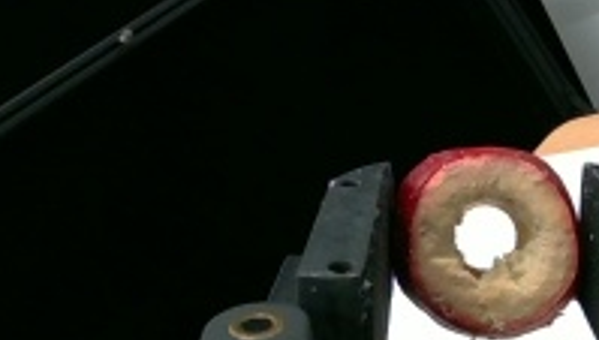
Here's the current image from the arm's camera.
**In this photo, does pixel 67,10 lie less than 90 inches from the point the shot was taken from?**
Yes.

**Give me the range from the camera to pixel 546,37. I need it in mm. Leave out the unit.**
1472

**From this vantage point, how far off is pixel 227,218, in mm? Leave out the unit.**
1244

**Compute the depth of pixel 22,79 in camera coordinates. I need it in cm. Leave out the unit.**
114.8

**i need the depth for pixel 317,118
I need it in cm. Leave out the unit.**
131.9

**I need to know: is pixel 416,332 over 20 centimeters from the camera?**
Yes.

